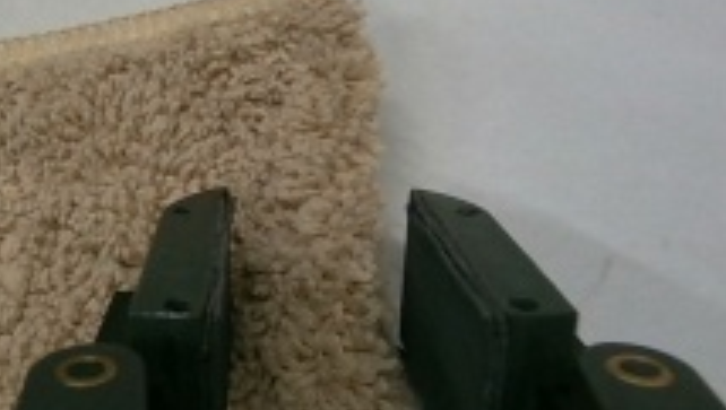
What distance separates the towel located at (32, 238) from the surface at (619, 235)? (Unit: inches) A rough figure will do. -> About 3 in apart.
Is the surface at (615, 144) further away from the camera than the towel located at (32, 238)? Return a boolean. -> true
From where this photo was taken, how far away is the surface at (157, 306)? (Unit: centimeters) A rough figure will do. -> 7 cm from the camera.
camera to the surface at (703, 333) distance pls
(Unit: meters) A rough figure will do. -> The surface at (703, 333) sits about 0.11 m away.
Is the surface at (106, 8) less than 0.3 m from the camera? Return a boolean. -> true
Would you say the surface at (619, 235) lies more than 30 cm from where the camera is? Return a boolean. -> false
